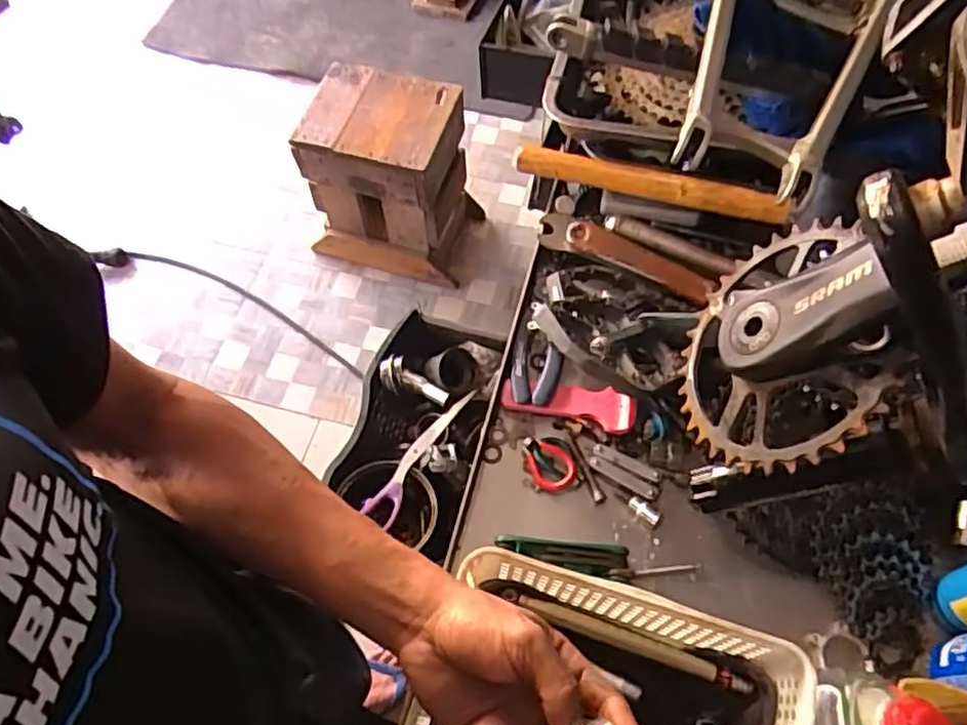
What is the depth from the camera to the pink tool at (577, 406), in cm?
61.6
